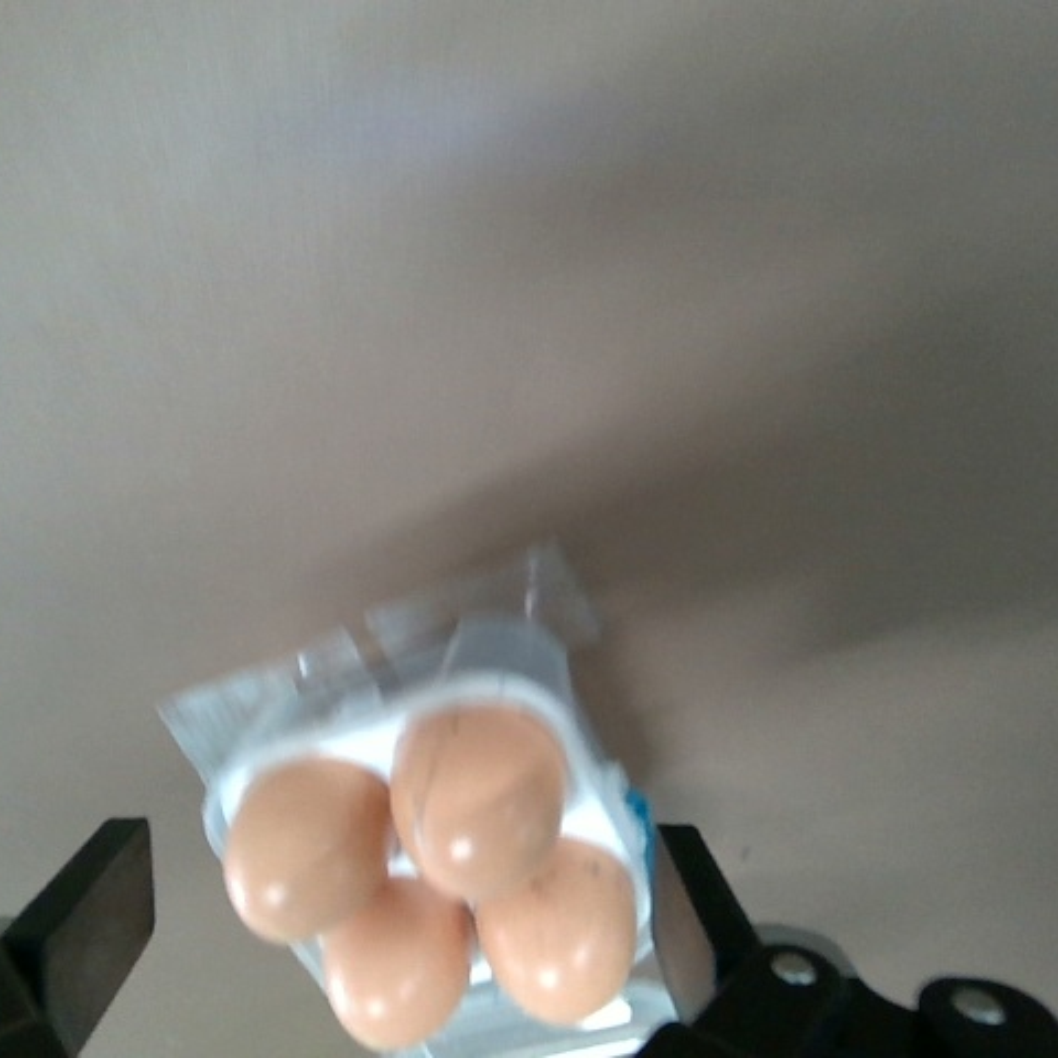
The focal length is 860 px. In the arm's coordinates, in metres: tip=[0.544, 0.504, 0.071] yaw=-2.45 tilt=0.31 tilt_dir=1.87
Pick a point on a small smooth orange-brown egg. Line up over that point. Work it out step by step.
Small smooth orange-brown egg: pixel (400, 957)
Spot straight below the gripper: (433, 742)
Error right in the picture ≈ -0.009 m
Error up in the picture ≈ -0.065 m
Picture right, in the arm's axes = (cos(yaw), sin(yaw)) = (cos(-2.45), sin(-2.45)) = (-0.770, -0.638)
Picture up, in the arm's axes = (-sin(yaw), cos(yaw)) = (0.638, -0.770)
Move = error right * picture right + error up * picture up = -0.009 * (-0.770, -0.638) + (-0.065) * (0.638, -0.770) = (-0.035, 0.056) m
New position = tip + move = (0.544, 0.504) + (-0.035, 0.056) = (0.509, 0.560) m
Distance to move = sqrt((-0.035)^2 + 0.056^2) = 0.066 m
Lined up before moving (within 0.02 m)? 0.066 >= 0.02, so no
